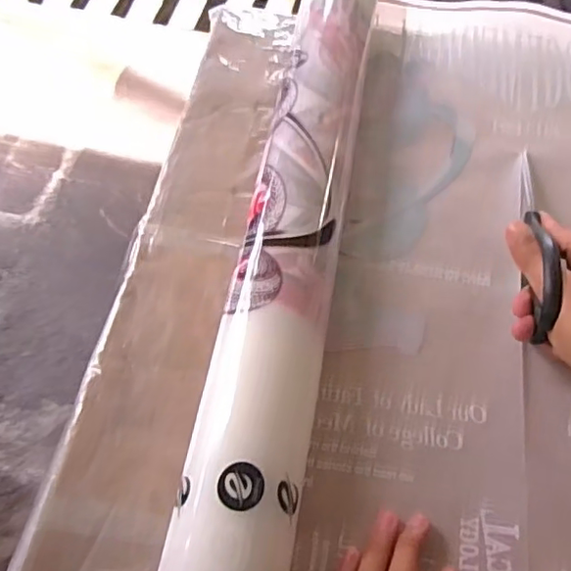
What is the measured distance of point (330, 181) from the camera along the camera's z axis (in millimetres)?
425

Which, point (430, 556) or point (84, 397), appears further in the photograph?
point (84, 397)

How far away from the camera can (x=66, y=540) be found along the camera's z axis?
1.092 feet

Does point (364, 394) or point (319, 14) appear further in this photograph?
point (319, 14)

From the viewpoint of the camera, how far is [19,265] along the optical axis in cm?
138.6

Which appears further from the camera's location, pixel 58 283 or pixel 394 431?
pixel 58 283

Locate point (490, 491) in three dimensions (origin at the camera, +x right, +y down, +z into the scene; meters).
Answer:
(0.126, 0.127, 0.342)

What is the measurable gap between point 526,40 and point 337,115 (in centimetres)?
22.7

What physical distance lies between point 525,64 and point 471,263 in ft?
0.746

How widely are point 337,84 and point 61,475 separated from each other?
341 millimetres

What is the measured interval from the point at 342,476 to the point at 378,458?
2.6cm

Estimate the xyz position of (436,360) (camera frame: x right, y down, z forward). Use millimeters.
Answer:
(103, 52, 387)

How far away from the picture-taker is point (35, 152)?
156.2 centimetres

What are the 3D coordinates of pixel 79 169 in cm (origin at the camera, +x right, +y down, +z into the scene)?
(-51.9, -29.0, 154.2)

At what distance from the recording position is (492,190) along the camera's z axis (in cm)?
46.0

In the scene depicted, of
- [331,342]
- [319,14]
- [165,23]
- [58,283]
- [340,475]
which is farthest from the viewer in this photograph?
[165,23]

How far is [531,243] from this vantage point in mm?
375

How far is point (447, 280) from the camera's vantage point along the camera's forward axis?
16.51 inches

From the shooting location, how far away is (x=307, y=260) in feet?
1.237

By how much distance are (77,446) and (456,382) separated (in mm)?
245

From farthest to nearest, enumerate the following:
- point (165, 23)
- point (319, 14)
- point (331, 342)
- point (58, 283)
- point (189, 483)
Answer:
point (165, 23)
point (58, 283)
point (319, 14)
point (331, 342)
point (189, 483)

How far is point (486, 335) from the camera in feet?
1.295

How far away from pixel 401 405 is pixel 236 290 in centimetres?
13.1
